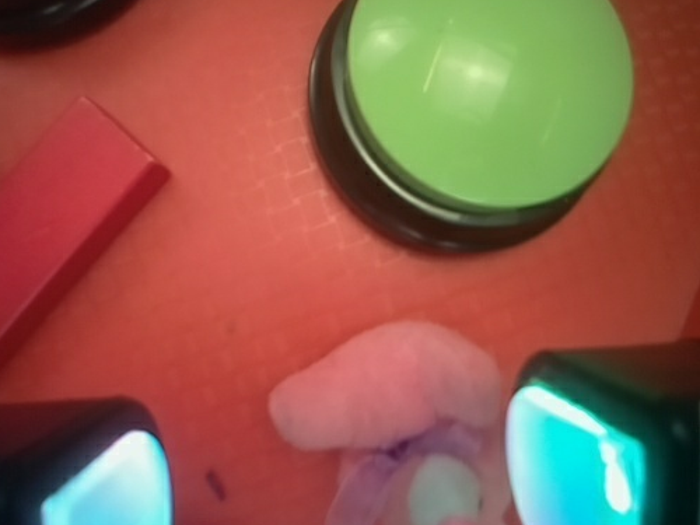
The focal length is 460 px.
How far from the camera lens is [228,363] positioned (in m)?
0.132

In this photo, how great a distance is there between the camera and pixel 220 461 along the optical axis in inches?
5.16

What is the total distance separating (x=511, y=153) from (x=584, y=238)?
0.187 ft

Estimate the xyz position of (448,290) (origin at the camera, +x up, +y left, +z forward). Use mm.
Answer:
(-8, -30, 139)

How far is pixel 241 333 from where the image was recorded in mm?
133

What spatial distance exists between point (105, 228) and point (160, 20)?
6.5 cm

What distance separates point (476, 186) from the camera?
0.105m

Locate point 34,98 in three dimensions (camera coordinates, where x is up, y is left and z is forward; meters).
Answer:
(0.049, 0.094, 0.130)

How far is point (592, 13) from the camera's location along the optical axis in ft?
0.349

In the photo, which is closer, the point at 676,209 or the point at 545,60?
the point at 545,60

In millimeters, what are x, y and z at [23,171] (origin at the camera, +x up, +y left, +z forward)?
(24, 87, 116)

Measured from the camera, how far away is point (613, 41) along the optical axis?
0.108 m

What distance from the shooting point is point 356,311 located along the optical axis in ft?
0.447

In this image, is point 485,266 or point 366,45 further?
point 485,266

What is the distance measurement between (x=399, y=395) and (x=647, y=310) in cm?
9.4

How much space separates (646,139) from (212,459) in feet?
0.553

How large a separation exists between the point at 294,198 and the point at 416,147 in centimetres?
4.5

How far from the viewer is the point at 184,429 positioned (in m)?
0.130

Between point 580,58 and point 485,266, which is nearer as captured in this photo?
point 580,58

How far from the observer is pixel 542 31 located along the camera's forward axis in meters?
0.104

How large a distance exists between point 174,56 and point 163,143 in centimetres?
2.7
